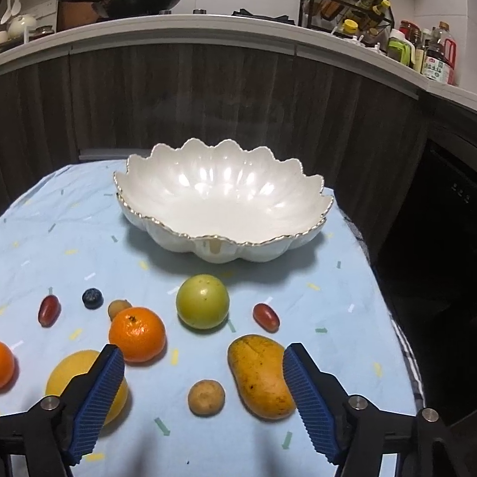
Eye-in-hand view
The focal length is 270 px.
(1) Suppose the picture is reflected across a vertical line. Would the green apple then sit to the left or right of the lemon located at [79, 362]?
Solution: left
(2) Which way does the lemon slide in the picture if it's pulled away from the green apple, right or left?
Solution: left
